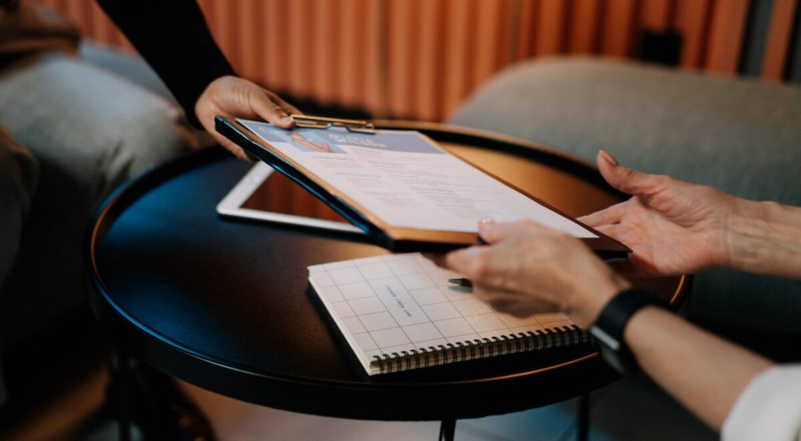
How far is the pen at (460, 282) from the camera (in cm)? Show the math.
Opposite edges: (448, 280), (472, 283)
Real span across the line of sight: about 2.5 cm
Span in the image = sqrt((472 - 448)^2 + (283 - 280)^2) = 24 px
Focal length: about 690 px
Depth = focal length * real span / span in the image = 690 * 2.5 / 24 = 71.9 cm
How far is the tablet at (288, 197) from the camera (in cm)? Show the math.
Opposite edges: (215, 209), (362, 231)
Real span across the line of sight: about 19.6 cm
Span in the image = sqrt((362 - 215)^2 + (231 - 209)^2) = 149 px
Depth = focal length * real span / span in the image = 690 * 19.6 / 149 = 90.8 cm
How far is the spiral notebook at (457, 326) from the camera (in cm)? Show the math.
Opposite edges: (308, 267), (586, 342)
Real span across the line of sight: about 26.9 cm
Span in the image = sqrt((586 - 308)^2 + (342 - 267)^2) = 288 px
Depth = focal length * real span / span in the image = 690 * 26.9 / 288 = 64.4 cm
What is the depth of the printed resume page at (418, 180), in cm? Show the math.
Opposite edges: (239, 122), (598, 236)
Real span across the line of sight: about 34.9 cm
Span in the image = sqrt((598 - 239)^2 + (236 - 122)^2) = 377 px
Depth = focal length * real span / span in the image = 690 * 34.9 / 377 = 63.9 cm
